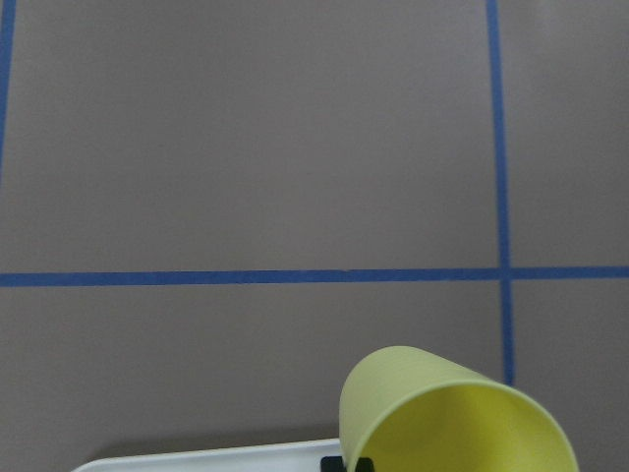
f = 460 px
The photo places pixel x=136, y=422 at a depth of 33 cm.
Looking at pixel x=497, y=225 and pixel x=62, y=393, the one further back is pixel x=497, y=225.
Measured from the camera, pixel x=240, y=40 is 38 cm away.
